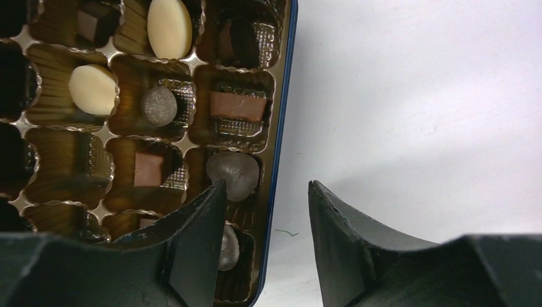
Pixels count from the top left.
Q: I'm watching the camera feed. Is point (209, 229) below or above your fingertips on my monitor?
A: below
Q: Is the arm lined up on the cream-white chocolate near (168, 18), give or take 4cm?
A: no
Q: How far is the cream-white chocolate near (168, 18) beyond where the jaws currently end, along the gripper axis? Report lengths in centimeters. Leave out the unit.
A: 7.7
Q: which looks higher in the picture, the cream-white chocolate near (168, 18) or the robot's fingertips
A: the cream-white chocolate near (168, 18)
